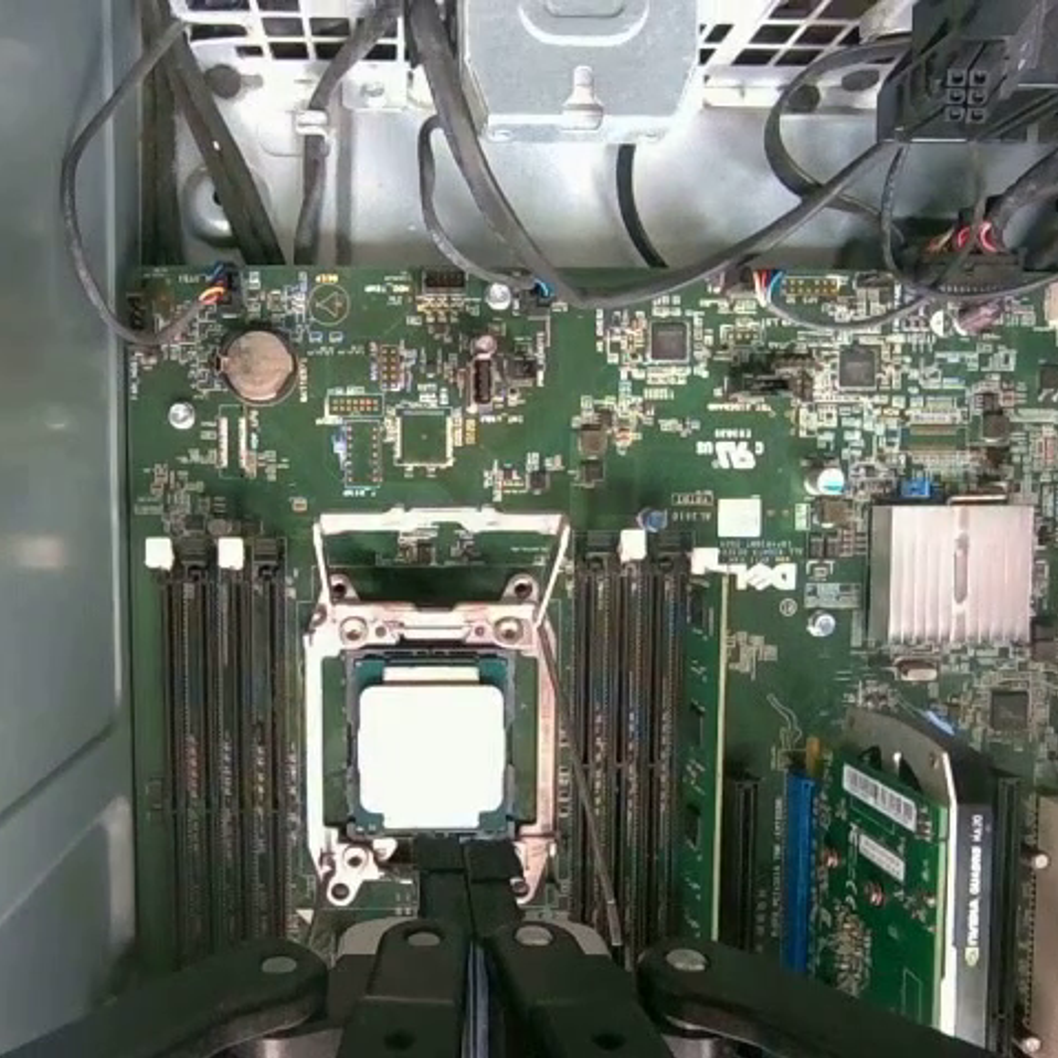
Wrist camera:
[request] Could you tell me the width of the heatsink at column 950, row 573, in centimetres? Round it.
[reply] 5 cm
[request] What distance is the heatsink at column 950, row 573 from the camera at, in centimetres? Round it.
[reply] 26 cm
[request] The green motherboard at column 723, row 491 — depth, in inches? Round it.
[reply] 11 in
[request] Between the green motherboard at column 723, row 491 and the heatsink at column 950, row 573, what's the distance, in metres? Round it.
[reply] 0.07 m
